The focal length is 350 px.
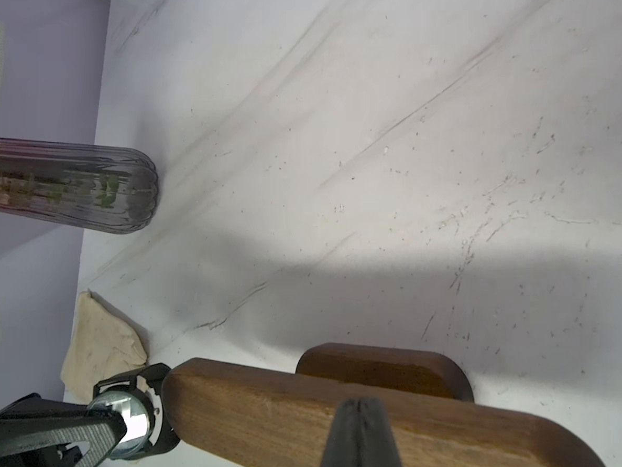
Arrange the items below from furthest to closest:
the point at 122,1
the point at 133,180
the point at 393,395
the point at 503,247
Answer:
the point at 122,1, the point at 133,180, the point at 503,247, the point at 393,395

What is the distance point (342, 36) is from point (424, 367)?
9.49 inches

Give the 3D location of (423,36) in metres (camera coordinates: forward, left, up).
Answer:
(0.233, -0.079, 0.129)

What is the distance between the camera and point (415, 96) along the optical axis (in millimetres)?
235

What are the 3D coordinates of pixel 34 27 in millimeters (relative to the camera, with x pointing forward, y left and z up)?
(591, 420, 298)

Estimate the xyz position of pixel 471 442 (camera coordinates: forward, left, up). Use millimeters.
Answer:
(122, -57, -69)

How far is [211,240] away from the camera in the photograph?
390 mm

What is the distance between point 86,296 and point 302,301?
44.0cm

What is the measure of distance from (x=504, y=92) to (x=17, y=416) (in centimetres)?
35.1

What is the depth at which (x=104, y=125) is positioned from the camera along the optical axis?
1.998ft

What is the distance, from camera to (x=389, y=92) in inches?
9.86

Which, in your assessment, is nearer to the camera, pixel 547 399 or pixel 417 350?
pixel 547 399

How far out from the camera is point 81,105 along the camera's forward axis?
640mm

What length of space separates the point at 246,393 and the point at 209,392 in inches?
1.28

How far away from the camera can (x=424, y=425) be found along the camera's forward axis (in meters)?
0.134

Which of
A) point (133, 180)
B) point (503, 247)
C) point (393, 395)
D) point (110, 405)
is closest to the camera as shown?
point (393, 395)

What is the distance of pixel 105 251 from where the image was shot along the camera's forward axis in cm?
57.4

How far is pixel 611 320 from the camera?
0.158 metres

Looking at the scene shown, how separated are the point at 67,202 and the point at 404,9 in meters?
0.389

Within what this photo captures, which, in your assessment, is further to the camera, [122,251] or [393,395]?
[122,251]

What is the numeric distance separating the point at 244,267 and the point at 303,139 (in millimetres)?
127

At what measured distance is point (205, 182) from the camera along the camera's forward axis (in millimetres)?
405
